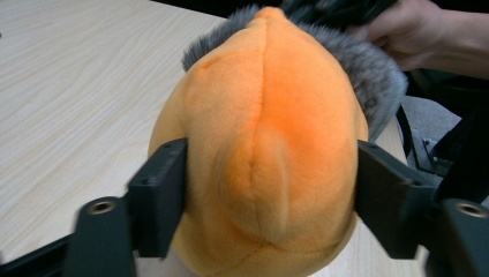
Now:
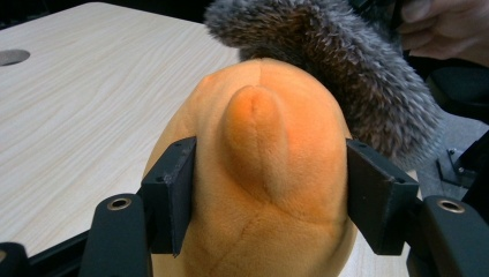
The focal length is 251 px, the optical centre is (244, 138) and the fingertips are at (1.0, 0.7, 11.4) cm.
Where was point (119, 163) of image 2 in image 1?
[108, 147]
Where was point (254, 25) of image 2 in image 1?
out of view
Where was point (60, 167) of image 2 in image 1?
[43, 152]
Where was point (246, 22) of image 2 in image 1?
out of view
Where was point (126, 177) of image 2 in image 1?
[116, 161]
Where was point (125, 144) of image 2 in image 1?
[113, 128]
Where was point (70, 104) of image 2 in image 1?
[51, 87]
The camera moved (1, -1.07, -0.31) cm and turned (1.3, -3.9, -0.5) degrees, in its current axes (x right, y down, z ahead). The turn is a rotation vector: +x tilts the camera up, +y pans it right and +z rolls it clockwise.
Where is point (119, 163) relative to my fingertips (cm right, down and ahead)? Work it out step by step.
Same point in image 1: (108, 147)
Lens distortion: small
With the camera's turn undone = (108, 147) rotated by (-1.3, 3.9, 0.5) degrees = (129, 151)
Shift in y = 151 − 163 = -12 px
Pixels from centre = 151 − 138 = 13 px
Depth = (focal length × move down − pixels from centre × move ahead) ÷ shift = (251 × (-1.07) − 13 × (-0.31)) ÷ (-12) = (-268.57 − (-4.03)) ÷ (-12) = -264.54 ÷ (-12) = 22.0 cm
Right of the camera = (x − centre x) × depth ÷ focal length = (119 − 244) × 22.0 ÷ 251 = -11.0 cm
Down from the camera = (y − centre y) × depth ÷ focal length = (163 − 138) × 22.0 ÷ 251 = 2.2 cm
Offset = (right, down, depth) − fingertips = (-11.0, 2.2, 22.0) − (1.0, 0.7, 11.4) = (-12.0, 1.5, 10.6) cm
Between the fingers? no
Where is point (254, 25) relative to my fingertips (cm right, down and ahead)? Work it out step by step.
Same point in image 1: out of view, so can't triangulate
Depth by eye ≈ 12.0 cm
Right of the camera = (x − centre x) × depth ÷ focal length = (254 − 244) × 12.0 ÷ 251 = 0.5 cm
Down from the camera = (y − centre y) × depth ÷ focal length = (25 − 138) × 12.0 ÷ 251 = -5.4 cm
Offset = (right, down, depth) − fingertips = (0.5, -5.4, 12.0) − (1.0, 0.7, 11.4) = (-0.5, -6.1, 0.6) cm
Between the fingers? no
